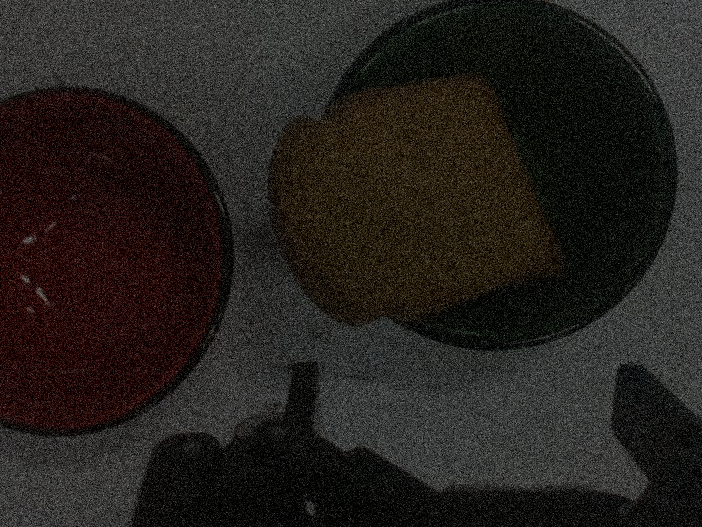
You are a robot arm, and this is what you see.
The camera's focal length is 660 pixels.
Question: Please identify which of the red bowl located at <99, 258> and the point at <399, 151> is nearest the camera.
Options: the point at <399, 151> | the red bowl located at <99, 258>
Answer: the point at <399, 151>

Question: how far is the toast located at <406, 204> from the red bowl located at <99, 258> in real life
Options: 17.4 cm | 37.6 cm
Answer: 17.4 cm

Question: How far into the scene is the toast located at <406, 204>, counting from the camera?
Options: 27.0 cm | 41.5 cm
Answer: 27.0 cm

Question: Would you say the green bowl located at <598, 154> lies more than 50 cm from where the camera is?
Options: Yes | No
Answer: No

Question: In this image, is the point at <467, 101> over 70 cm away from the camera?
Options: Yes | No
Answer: No

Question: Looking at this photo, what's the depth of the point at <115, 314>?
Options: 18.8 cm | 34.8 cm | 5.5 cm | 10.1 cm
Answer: 34.8 cm

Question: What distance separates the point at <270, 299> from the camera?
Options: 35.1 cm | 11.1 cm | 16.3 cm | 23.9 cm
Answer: 35.1 cm

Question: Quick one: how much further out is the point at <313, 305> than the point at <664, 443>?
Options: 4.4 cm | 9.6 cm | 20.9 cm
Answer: 20.9 cm

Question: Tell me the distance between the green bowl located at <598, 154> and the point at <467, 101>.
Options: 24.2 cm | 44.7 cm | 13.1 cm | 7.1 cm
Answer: 7.1 cm

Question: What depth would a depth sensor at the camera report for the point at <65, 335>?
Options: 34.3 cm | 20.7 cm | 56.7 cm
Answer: 34.3 cm

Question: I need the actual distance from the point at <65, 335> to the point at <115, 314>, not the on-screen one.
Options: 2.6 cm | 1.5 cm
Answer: 2.6 cm

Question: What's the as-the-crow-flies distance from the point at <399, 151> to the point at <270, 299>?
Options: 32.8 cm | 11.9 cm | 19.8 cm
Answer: 11.9 cm

